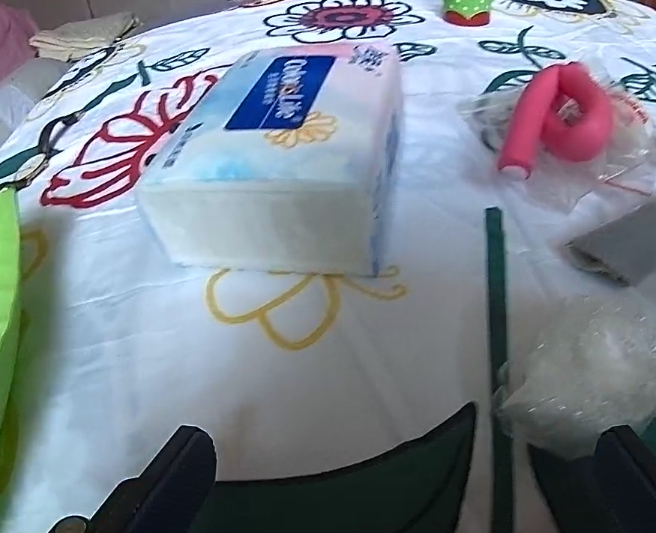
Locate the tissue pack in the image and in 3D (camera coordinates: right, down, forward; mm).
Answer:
(278, 158), at (-18, -37, 156)

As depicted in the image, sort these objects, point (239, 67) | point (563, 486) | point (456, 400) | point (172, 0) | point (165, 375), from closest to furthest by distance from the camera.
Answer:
point (563, 486) → point (456, 400) → point (165, 375) → point (239, 67) → point (172, 0)

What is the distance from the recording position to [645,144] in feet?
0.584

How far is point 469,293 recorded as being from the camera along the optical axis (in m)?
0.168

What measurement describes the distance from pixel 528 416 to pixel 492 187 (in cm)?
12.4

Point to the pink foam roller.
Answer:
(554, 121)

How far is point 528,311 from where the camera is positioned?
15.8cm

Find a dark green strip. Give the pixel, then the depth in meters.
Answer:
(498, 368), 0.145 meters

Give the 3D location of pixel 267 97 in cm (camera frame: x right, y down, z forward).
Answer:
(-2.7, -7.1, 18.5)

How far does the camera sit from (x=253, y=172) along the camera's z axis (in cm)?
15.5

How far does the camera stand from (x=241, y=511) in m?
0.125

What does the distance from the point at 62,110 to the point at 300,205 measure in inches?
13.93

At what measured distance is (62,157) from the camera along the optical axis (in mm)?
299

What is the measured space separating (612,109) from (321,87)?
0.419ft

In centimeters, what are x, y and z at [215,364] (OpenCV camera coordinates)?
(-4.2, 3.5, 16.3)

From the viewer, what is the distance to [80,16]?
2.888 metres

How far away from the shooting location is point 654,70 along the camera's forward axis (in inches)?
11.56

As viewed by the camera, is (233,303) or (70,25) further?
(70,25)

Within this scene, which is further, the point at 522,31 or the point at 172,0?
the point at 172,0

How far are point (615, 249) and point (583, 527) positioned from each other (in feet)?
0.353
